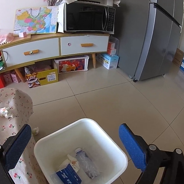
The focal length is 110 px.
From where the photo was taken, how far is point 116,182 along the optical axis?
39.8 cm

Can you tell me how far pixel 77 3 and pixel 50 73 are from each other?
61.5 cm

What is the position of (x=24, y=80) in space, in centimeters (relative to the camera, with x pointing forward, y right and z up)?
(87.1, -62.6, 11.6)

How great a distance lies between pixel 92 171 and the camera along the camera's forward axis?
1.312 feet

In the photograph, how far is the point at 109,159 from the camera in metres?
0.342

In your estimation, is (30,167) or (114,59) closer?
(30,167)

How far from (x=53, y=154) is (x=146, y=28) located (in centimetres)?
108.7

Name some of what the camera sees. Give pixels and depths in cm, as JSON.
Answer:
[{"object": "white bin", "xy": [44, 149], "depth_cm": 29.0}]

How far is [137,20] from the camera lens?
0.771 m

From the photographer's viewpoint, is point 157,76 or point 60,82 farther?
point 157,76

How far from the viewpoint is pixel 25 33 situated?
686mm

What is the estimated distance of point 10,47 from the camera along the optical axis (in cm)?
60.2

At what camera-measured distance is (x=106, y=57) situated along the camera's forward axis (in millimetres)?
1181

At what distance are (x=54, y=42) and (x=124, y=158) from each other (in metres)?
0.876

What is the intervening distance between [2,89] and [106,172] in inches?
22.52

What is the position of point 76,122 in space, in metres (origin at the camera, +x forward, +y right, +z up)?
(0.347, -0.050, -0.102)

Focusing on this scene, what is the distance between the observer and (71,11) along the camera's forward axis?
63.1cm

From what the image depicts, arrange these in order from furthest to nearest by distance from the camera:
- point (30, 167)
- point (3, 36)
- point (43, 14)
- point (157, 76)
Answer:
point (157, 76) → point (43, 14) → point (3, 36) → point (30, 167)
